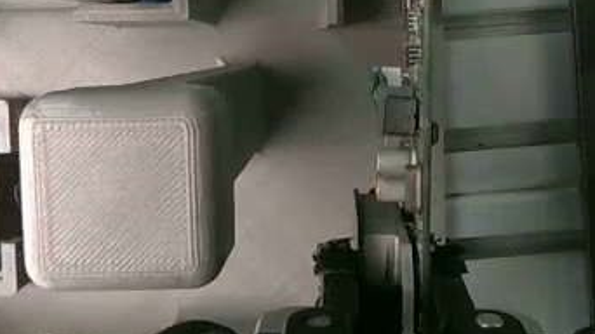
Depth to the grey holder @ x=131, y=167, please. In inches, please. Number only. 3.8
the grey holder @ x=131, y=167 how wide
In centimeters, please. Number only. 3.0
